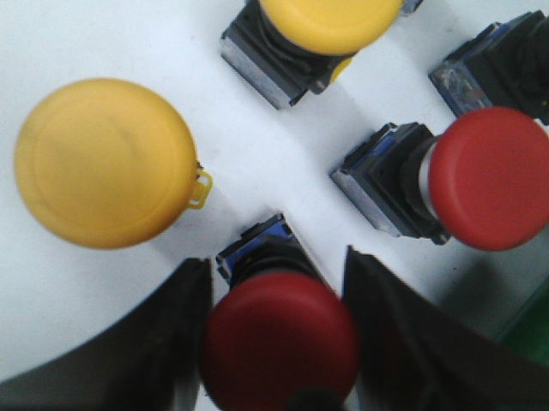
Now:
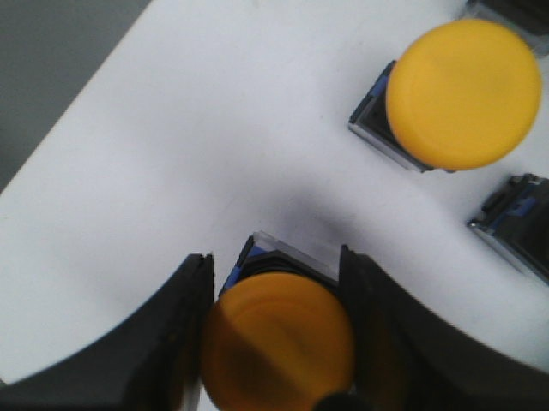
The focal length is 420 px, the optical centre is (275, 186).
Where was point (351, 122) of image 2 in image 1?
[223, 37]
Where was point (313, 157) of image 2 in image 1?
[178, 82]
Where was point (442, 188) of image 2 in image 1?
[309, 135]
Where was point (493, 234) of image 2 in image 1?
[353, 174]
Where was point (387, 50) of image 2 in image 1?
out of view
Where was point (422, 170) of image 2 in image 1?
[293, 100]
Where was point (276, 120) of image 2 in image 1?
[140, 31]
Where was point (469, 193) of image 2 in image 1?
[334, 144]
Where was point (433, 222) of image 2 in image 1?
[298, 169]
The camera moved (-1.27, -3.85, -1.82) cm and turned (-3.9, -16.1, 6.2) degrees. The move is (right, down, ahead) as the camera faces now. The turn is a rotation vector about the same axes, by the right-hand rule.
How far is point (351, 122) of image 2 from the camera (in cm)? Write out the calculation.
Match in image 1: (223, 37)
Lens distortion: small
With the camera's turn undone = (223, 37) rotated by (3.9, 16.1, -6.2) degrees = (324, 4)
Shift in y = 4 − 122 = -118 px
Pixels from centre = 4 − 186 = -182 px
Depth = (focal length × move down − pixels from centre × move ahead) / shift = (420 × (-3.85) − (-182) × (-1.82)) / (-118) = (-1617 − 331.24) / (-118) = -1948.24 / (-118) = 16.5 cm
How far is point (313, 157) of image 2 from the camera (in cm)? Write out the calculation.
Match in image 1: (178, 82)
Lens distortion: small
With the camera's turn undone = (178, 82) rotated by (3.9, 16.1, -6.2) degrees = (285, 59)
Shift in y = 59 − 157 = -98 px
Pixels from centre = 59 − 186 = -127 px
Depth = (focal length × move down − pixels from centre × move ahead) / shift = (420 × (-3.85) − (-127) × (-1.82)) / (-98) = (-1617 − 231.14) / (-98) = -1848.14 / (-98) = 18.9 cm
